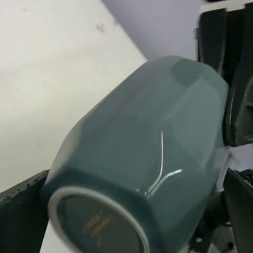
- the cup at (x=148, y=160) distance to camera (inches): 4.1
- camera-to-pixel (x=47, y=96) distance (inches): 19.8
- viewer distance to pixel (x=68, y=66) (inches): 22.8
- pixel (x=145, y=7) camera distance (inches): 31.9
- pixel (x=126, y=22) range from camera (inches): 33.6
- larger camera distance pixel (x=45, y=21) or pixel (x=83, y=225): pixel (x=45, y=21)
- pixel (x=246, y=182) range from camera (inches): 4.2
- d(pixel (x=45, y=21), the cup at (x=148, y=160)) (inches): 22.7
